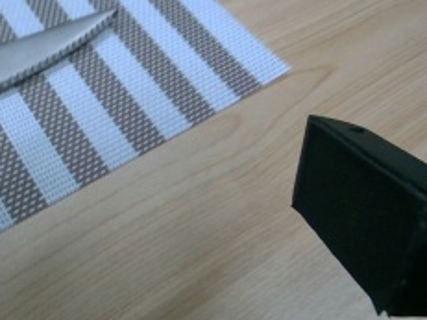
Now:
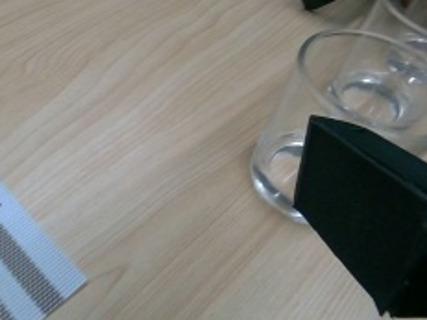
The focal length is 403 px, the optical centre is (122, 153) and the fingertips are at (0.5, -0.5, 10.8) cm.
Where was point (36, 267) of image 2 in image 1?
[224, 48]
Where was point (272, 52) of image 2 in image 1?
out of view
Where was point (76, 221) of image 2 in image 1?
[270, 11]
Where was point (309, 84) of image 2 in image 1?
out of view
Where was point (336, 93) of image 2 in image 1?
out of view
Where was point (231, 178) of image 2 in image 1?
out of view
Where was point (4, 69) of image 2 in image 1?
out of view
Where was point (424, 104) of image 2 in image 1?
out of view
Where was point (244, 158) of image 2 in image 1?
out of view
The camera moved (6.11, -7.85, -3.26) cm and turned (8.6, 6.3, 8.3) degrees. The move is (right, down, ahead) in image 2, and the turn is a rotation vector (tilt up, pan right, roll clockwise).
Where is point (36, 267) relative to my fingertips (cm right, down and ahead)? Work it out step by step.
In image 1: (224, 48)
Lens distortion: small
With the camera's turn undone = (224, 48) rotated by (-8.6, -6.3, -8.3) degrees = (165, 102)
Parallax in y = 102 - 267 = -165 px
Pixels from centre = 102 - 153 = -51 px
Depth = (focal length · move down - pixels from centre · move ahead) / parallax = (403 · (-7.85) - (-51) · (-3.26)) / (-165) = (-3163.55 - 166.26) / (-165) = -3329.81 / (-165) = 20.2 cm
Right of the camera = (x - centre x) · depth / focal length = (36 - 122) · 20.2 / 403 = -4.3 cm
Down from the camera = (y - centre y) · depth / focal length = (267 - 153) · 20.2 / 403 = 5.7 cm
Offset = (right, down, depth) - fingertips = (-4.3, 5.7, 20.2) - (0.5, -0.5, 10.8) = (-4.8, 6.2, 9.4) cm
Between the fingers? no
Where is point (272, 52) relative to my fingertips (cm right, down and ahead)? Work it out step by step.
In image 1: out of view, so can't triangulate
Estimated depth ≈ 32.7 cm
Right of the camera ≈ 12.3 cm
Down from the camera ≈ -8.3 cm
Offset = (right, down, depth) - fingertips = (12.3, -8.3, 32.7) - (0.5, -0.5, 10.8) = (11.8, -7.8, 21.9) cm
Between the fingers? no
